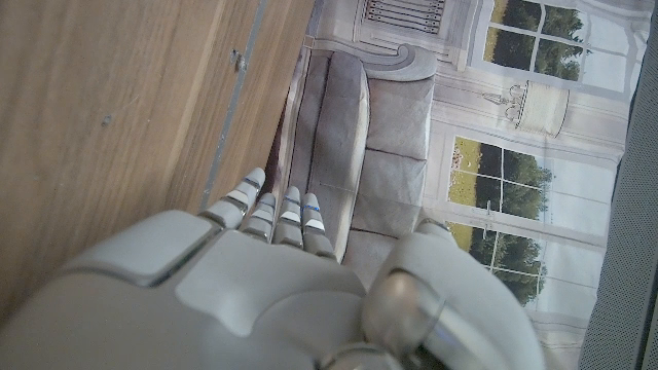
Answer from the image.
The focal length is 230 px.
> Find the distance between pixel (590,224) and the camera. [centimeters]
Roughly 55.1 cm.
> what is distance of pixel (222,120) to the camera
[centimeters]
Estimated at 26.5 cm.
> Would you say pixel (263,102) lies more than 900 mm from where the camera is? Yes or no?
No.
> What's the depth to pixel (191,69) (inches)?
Somewhere near 7.5 in.
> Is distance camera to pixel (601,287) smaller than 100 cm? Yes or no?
Yes.
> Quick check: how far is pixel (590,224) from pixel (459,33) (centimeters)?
About 53.2 cm apart.
